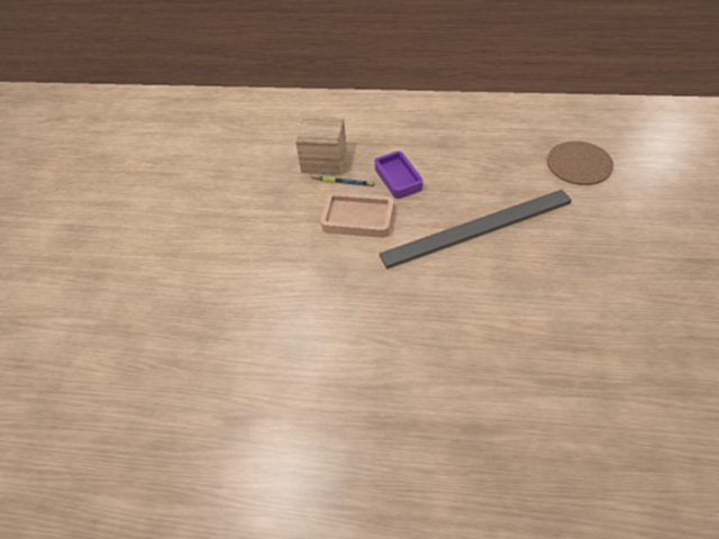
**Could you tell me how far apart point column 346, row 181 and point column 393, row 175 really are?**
~67 millimetres

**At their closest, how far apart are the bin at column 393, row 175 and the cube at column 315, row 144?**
~47 millimetres

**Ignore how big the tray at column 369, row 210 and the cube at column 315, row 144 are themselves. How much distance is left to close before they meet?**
~51 millimetres

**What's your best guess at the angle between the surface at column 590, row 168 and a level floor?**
~0 deg

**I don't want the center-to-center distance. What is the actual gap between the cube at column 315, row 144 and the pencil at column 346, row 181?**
~9 millimetres

